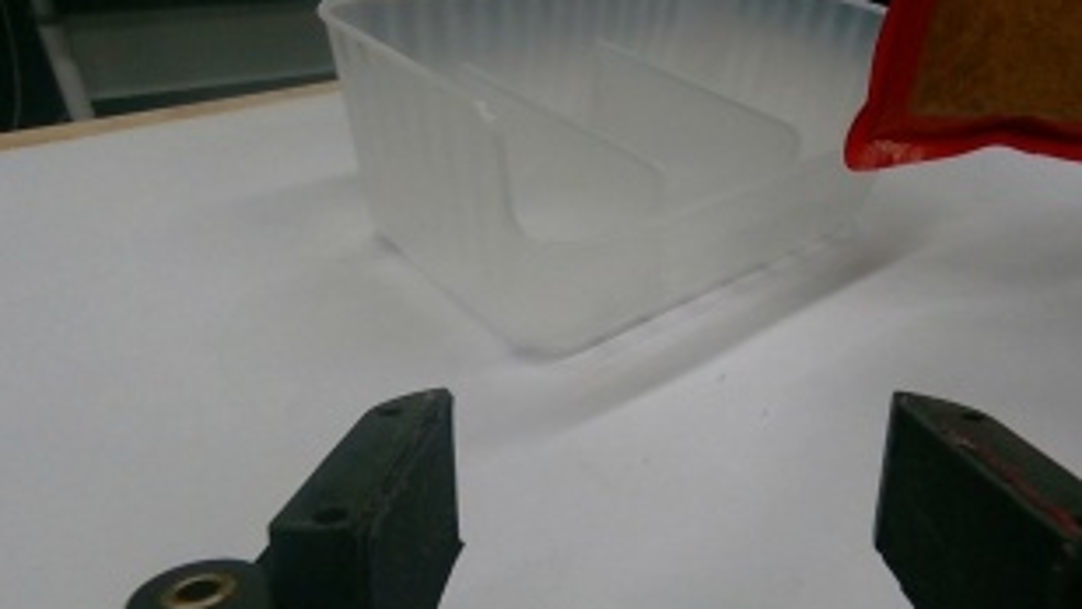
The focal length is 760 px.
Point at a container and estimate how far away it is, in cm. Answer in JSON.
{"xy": [516, 103], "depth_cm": 30.4}
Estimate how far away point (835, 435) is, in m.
0.26
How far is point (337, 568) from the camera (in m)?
0.07
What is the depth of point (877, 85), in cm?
27.8
